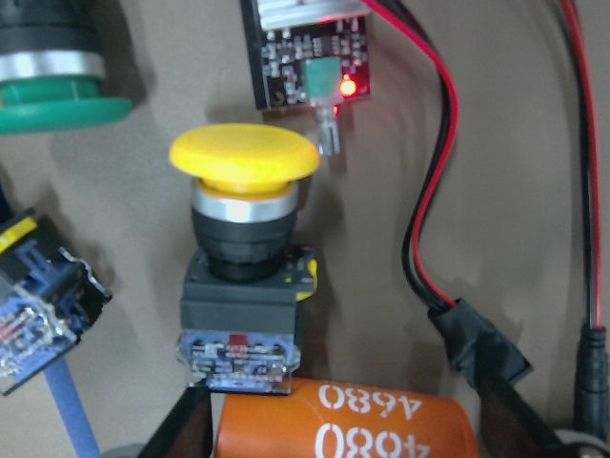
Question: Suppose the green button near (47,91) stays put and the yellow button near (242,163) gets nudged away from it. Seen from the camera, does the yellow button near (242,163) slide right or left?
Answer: right

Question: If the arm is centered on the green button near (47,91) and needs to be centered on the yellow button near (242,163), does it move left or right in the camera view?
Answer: right

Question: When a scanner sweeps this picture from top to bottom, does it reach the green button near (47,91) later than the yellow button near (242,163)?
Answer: no

